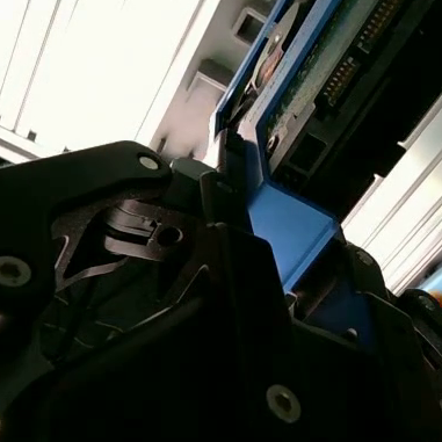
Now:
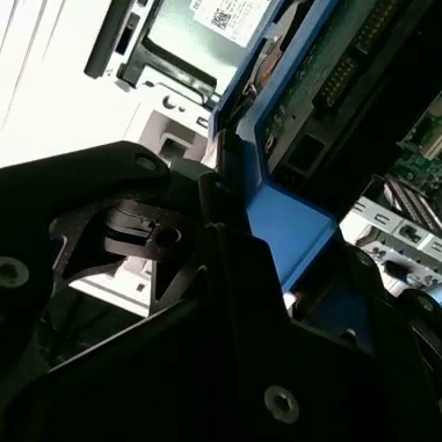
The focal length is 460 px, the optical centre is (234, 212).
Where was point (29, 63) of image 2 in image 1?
out of view
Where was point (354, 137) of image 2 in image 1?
moved
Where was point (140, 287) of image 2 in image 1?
hidden
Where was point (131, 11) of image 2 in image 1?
out of view
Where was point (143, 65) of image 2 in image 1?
out of view
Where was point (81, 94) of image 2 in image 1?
out of view
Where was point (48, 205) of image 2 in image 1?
on the gripper
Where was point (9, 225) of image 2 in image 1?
on the gripper
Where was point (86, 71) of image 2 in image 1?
out of view
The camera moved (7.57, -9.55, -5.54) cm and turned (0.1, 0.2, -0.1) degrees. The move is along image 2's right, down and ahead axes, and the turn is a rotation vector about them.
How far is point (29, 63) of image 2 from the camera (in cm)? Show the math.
Same point in image 1: out of view, so can't triangulate
Depth ≈ 45.8 cm
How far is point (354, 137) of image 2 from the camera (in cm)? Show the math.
Same point in image 1: it moved, so can't triangulate
Depth ≈ 11.9 cm
